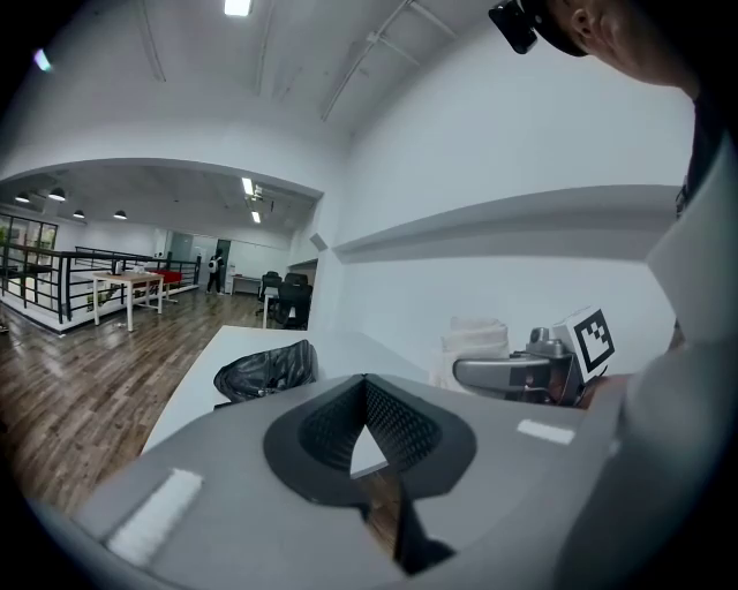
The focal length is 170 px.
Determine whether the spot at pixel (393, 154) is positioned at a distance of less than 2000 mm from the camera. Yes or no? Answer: yes
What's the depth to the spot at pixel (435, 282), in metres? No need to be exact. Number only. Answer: 0.84
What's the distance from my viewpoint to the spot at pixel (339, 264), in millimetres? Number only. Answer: 1908
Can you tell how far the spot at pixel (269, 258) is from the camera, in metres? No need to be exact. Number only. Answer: 5.52
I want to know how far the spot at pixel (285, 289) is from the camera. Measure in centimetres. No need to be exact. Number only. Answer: 237
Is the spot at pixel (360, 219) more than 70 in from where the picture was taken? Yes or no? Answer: no
